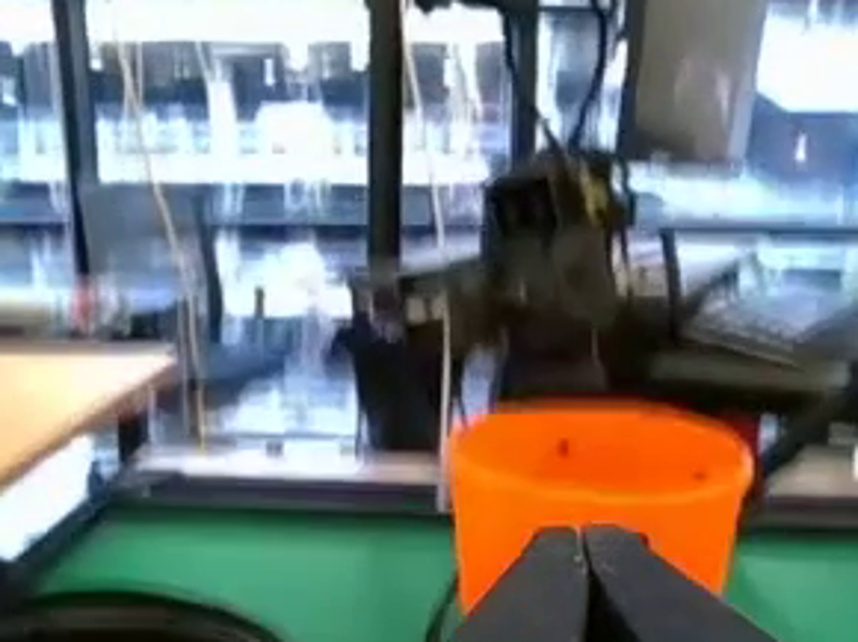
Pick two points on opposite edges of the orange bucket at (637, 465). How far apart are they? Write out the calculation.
Physical span ≈ 15.8 cm
Edge pixels: (455, 511), (747, 490)
Apparent span = √((747 − 455)² + (511 − 490)²) = 293 px
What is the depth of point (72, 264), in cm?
333.5
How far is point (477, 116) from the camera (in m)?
3.308
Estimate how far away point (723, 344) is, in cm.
111.5
